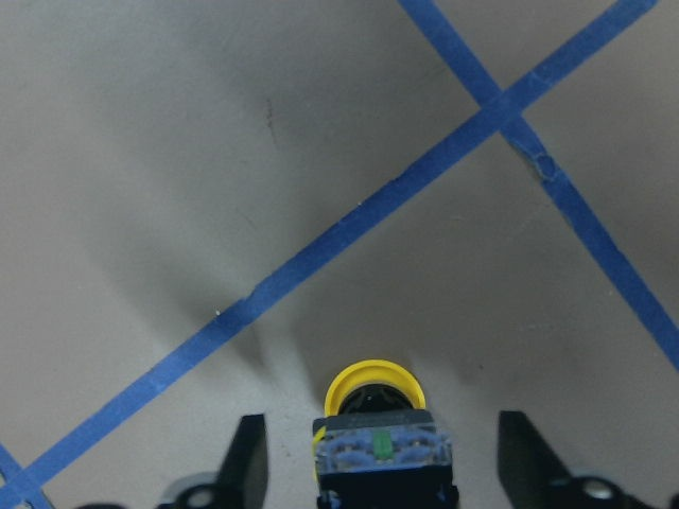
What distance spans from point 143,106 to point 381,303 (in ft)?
0.39

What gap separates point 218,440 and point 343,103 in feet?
0.47

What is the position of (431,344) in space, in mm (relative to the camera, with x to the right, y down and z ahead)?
(35, 36, 195)

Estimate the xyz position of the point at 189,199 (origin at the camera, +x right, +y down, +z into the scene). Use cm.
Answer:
(-6.0, -2.1, 19.1)

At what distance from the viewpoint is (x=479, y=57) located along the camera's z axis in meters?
0.18

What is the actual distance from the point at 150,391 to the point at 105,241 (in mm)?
63

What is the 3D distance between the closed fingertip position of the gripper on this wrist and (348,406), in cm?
2.5

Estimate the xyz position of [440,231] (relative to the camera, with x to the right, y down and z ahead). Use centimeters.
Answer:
(3.8, -0.9, 19.0)

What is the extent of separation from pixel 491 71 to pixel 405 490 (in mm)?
149

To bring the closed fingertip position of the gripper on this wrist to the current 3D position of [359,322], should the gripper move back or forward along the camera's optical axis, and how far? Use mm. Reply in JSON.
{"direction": "forward", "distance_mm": 34}

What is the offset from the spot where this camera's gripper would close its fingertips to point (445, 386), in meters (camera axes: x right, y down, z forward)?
(0.029, -0.005, 0.036)

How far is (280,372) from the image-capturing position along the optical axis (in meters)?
0.20

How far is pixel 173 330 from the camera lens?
19.6 cm

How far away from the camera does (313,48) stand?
0.609 ft

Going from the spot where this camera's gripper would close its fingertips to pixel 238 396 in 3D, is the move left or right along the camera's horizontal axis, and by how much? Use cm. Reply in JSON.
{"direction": "left", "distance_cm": 5.5}

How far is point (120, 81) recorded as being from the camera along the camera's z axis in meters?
0.19

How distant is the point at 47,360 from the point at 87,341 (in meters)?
0.02

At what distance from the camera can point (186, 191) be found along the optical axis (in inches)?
7.52

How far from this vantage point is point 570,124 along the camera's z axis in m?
0.19

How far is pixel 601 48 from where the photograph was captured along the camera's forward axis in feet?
0.61

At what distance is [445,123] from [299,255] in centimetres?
7.5

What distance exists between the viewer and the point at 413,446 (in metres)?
0.14
